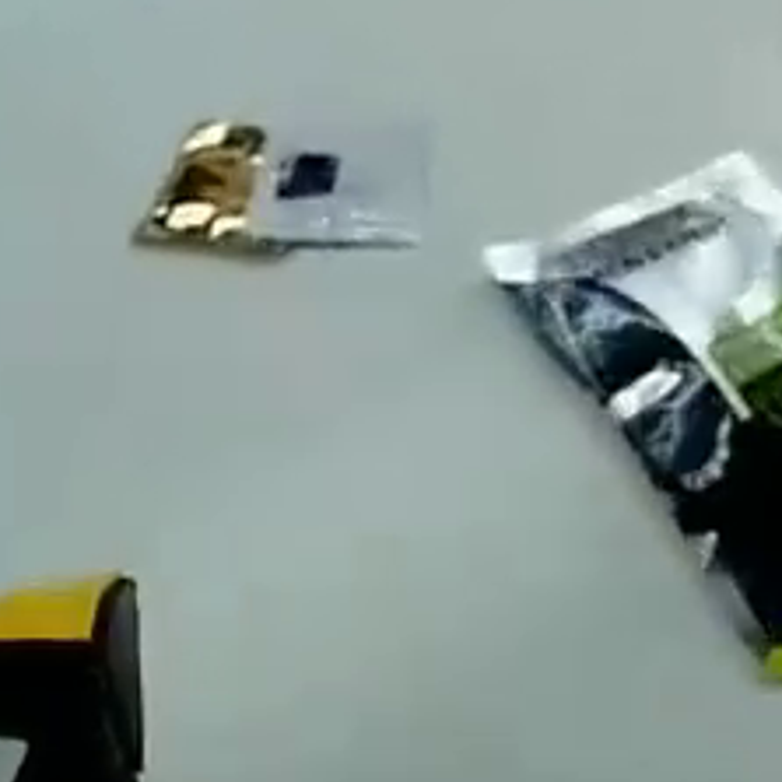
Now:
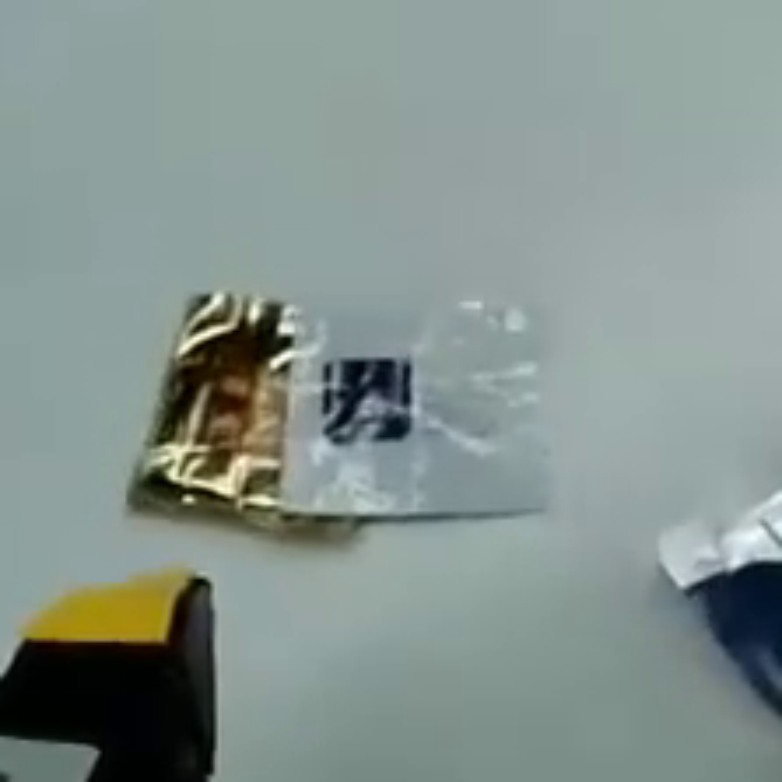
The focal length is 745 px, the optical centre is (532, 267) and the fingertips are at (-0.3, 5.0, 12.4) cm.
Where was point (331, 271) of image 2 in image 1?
[291, 108]
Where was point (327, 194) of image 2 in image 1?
[294, 68]
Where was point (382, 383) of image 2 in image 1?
[319, 168]
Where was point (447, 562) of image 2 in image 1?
[349, 271]
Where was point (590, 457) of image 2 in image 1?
[457, 215]
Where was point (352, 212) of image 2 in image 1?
[310, 78]
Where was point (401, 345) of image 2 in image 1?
[334, 148]
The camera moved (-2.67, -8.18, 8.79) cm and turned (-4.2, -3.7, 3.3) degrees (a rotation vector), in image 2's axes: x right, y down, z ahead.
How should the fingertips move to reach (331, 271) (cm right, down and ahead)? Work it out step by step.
In image 1: (291, 108)
Lens distortion: small
Corrected for the turn = (291, 108) rotated by (4.2, 3.7, -3.3) degrees = (329, 66)
Disparity in y = 66 - 271 = -205 px
Pixels from centre = 66 - 267 = -201 px
Depth = (focal length * move down - pixels from centre * move ahead) / disparity = (745 * (-8.18) - (-201) * 8.79) / (-205) = (-6094.1 - (-1766.79)) / (-205) = -4327.31 / (-205) = 21.1 cm
Right of the camera = (x - centre x) * depth / focal length = (331 - 532) * 21.1 / 745 = -5.7 cm
Down from the camera = (y - centre y) * depth / focal length = (271 - 267) * 21.1 / 745 = 0.1 cm
Offset = (right, down, depth) - fingertips = (-5.7, 0.1, 21.1) - (-0.3, 5.0, 12.4) = (-5.4, -4.9, 8.7) cm
If I closed now, would that point be between the fingertips? no
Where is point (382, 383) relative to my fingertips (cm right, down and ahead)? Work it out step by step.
In image 1: (319, 168)
Lens distortion: small
Corrected for the turn = (319, 168) rotated by (4.2, 3.7, -3.3) degrees = (361, 125)
Disparity in y = 125 - 383 = -258 px
Pixels from centre = 125 - 267 = -142 px
Depth = (focal length * move down - pixels from centre * move ahead) / disparity = (745 * (-8.18) - (-142) * 8.79) / (-258) = (-6094.1 - (-1248.18)) / (-258) = -4845.92 / (-258) = 18.8 cm
Right of the camera = (x - centre x) * depth / focal length = (382 - 532) * 18.8 / 745 = -3.8 cm
Down from the camera = (y - centre y) * depth / focal length = (383 - 267) * 18.8 / 745 = 2.9 cm
Offset = (right, down, depth) - fingertips = (-3.8, 2.9, 18.8) - (-0.3, 5.0, 12.4) = (-3.5, -2.1, 6.4) cm
If I closed now, would that point be between the fingertips? no
